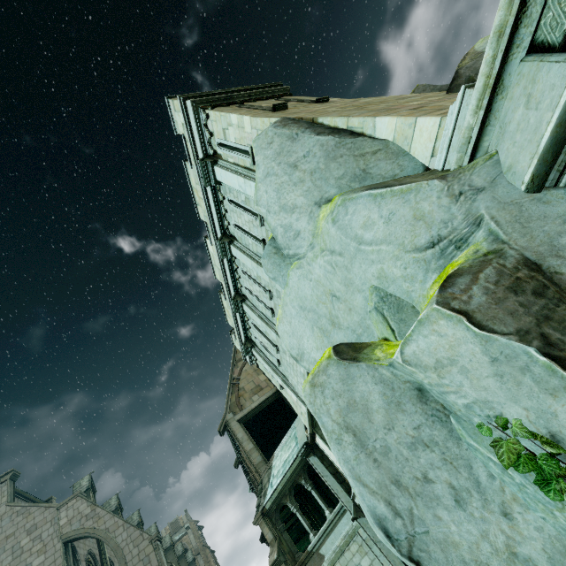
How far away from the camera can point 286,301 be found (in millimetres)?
5922

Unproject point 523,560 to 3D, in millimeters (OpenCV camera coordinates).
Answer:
(1866, 2155, 2199)

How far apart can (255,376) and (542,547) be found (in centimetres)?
2052

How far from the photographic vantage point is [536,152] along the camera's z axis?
226cm

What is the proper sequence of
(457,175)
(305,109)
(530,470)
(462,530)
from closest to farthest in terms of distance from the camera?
(530,470)
(462,530)
(457,175)
(305,109)

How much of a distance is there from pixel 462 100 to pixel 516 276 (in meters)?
2.07

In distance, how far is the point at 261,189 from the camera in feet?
19.8

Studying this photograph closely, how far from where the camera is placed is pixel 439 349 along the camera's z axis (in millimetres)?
2350

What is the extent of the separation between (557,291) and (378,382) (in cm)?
173

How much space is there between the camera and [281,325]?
6234 mm

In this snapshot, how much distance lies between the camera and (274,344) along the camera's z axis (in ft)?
44.0

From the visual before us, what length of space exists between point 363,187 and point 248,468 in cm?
2247

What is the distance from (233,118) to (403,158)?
18.6 ft

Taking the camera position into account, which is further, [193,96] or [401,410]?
[193,96]

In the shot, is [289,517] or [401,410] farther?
[289,517]

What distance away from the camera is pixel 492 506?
93.2 inches

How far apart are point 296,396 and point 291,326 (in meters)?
8.59

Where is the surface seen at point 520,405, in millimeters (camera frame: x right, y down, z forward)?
(1673, 863, 1994)

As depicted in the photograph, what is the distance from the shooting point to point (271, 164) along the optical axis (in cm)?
573

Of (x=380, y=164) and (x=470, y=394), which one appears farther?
(x=380, y=164)

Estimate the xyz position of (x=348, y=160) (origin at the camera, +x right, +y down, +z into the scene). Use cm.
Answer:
(107, -198, 459)

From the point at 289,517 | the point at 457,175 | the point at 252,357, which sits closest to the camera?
the point at 457,175

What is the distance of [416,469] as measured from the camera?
2.74m
